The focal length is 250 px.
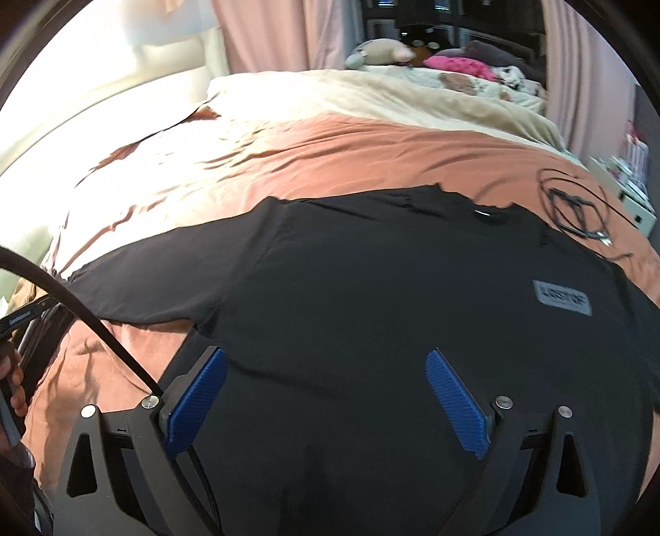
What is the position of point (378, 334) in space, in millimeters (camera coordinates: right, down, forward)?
(49, 53, 244)

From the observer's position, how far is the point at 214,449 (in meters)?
0.185

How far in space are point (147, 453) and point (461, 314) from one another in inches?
10.55

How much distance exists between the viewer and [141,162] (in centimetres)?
68.6

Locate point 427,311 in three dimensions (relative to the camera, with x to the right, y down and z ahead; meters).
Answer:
(0.100, 0.032, 0.247)

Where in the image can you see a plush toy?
[380,52]

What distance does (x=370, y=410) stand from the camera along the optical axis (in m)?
0.204

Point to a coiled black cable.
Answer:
(573, 206)

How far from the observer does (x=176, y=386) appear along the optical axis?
0.079 m

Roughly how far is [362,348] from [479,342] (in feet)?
0.390

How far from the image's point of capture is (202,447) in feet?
0.606

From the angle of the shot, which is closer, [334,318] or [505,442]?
[505,442]

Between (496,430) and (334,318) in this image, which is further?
(334,318)

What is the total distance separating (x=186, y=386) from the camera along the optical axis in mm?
79

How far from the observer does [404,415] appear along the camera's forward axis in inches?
7.77

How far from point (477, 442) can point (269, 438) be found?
0.618 ft

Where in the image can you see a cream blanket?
(371, 99)

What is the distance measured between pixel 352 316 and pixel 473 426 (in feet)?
0.637

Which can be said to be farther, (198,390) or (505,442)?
(198,390)

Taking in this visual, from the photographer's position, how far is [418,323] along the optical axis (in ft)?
0.796
